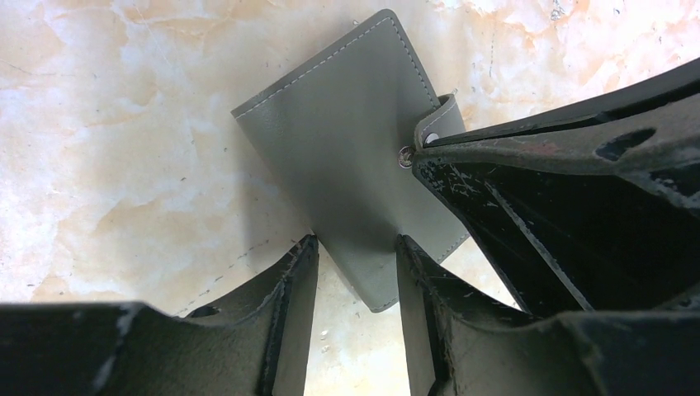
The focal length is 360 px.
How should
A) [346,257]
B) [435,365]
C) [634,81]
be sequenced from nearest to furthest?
1. [435,365]
2. [346,257]
3. [634,81]

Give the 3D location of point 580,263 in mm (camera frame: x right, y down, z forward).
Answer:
(55, 16, 86)

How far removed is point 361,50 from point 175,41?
65mm

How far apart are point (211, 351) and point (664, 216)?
0.274 ft

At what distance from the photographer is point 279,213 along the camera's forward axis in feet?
0.478

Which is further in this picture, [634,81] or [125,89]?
[634,81]

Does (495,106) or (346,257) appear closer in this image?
(346,257)

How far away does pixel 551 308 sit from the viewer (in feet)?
0.332

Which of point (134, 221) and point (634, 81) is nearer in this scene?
point (134, 221)

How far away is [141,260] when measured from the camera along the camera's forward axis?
0.414ft

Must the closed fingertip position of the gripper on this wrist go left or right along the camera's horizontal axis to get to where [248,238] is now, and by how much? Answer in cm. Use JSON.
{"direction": "left", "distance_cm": 4.3}

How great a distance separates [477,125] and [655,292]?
0.125m

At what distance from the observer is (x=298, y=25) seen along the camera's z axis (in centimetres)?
14.0

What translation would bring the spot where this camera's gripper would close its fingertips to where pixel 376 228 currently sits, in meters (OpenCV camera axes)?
(0.009, -0.006, 0.003)

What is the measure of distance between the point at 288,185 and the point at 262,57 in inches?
1.95

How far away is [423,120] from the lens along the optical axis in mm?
140

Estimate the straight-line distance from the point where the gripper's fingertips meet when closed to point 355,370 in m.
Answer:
0.068

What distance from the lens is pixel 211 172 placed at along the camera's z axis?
5.22 inches

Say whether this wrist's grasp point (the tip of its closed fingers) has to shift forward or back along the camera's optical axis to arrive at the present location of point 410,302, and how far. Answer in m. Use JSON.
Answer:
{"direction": "back", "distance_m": 0.043}

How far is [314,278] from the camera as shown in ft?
0.424

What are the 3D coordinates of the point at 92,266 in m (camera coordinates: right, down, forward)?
(-0.090, 0.023, 0.120)

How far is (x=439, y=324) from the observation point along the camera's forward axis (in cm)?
7.2

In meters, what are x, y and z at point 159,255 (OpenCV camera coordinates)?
(-0.071, 0.021, 0.129)

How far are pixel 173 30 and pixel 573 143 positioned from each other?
0.127 m

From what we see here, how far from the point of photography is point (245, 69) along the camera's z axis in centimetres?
13.3

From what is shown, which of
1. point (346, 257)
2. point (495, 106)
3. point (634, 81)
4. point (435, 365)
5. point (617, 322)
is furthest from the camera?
point (634, 81)

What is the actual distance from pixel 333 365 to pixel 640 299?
0.420 ft
